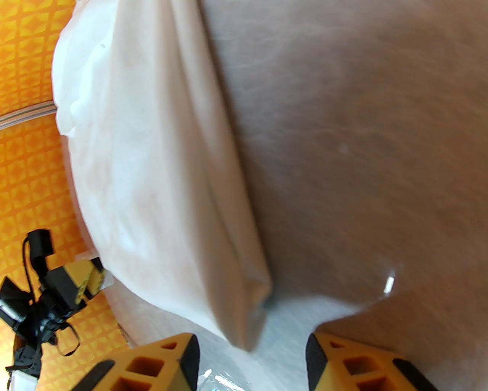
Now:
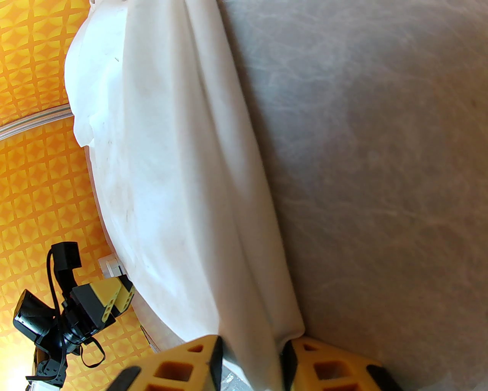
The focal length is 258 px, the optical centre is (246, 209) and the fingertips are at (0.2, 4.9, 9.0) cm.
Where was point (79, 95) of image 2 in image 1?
[64, 81]
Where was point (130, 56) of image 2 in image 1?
[119, 35]
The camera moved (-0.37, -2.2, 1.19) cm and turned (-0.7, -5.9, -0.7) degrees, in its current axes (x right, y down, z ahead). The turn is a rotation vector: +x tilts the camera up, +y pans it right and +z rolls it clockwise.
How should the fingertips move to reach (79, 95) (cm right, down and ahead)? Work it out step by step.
Same point in image 1: (64, 81)
Lens distortion: too large to triangulate
Depth ≈ 19.0 cm
Right of the camera ≈ -16.6 cm
Down from the camera ≈ -11.3 cm
Offset = (right, down, depth) - fingertips = (-16.6, -11.3, 19.0) - (0.2, 4.9, 9.0) = (-16.8, -16.2, 10.0) cm
Between the fingers? no
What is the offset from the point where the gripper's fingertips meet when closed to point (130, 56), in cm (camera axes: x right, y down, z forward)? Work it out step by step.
Same point in image 1: (119, 35)
Lens distortion: too large to triangulate
Depth ≈ 9.3 cm
Right of the camera ≈ -5.4 cm
Down from the camera ≈ -7.2 cm
Offset = (right, down, depth) - fingertips = (-5.4, -7.2, 9.3) - (0.2, 4.9, 9.0) = (-5.6, -12.1, 0.3) cm
Between the fingers? no
